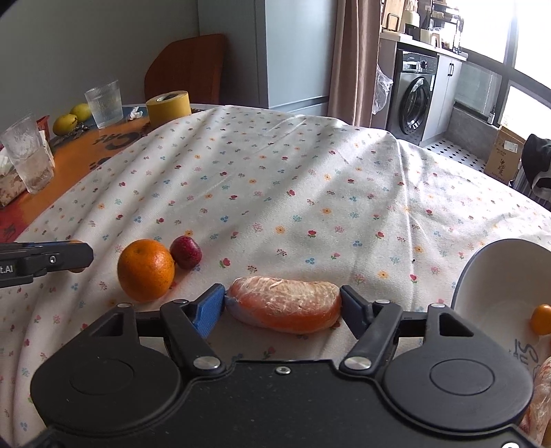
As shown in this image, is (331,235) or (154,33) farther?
(154,33)

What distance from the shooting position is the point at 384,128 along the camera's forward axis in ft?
4.637

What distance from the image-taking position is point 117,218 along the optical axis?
22.5 centimetres

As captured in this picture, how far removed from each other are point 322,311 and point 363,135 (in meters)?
0.286

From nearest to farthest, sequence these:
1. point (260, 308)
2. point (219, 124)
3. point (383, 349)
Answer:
point (383, 349), point (260, 308), point (219, 124)

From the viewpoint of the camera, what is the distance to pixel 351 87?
0.966 m

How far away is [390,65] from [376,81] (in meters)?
0.304

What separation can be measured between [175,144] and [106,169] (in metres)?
0.106

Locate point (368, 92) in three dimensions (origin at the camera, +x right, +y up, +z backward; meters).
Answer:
(0.396, 0.631, -1.034)

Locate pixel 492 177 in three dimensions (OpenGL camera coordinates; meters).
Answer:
(1.830, 0.438, -1.655)

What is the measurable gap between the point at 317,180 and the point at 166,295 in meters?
0.175

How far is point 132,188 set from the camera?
0.829 feet

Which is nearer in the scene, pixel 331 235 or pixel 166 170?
pixel 331 235

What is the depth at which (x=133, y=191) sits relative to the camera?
0.829 feet

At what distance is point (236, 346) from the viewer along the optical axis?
142 millimetres

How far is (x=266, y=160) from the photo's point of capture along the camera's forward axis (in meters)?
0.293

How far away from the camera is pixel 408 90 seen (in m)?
1.297

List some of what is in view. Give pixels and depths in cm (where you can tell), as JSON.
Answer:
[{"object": "small orange fruit", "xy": [541, 319]}, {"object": "wrapped orange wedge", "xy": [285, 303], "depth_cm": 12.2}]
